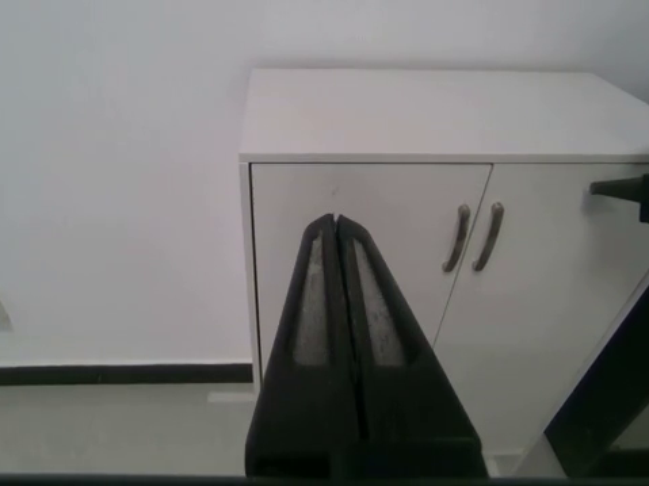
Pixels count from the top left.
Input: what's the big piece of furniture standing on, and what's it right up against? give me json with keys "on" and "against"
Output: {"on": "floor", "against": "wall"}
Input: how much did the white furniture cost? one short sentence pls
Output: i can't tell what it cost from a photo.
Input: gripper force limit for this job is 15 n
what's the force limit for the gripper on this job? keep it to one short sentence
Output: the gripper force limit is 15 n.
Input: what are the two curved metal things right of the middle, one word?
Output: handles
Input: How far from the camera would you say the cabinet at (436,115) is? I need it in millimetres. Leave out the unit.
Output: 478
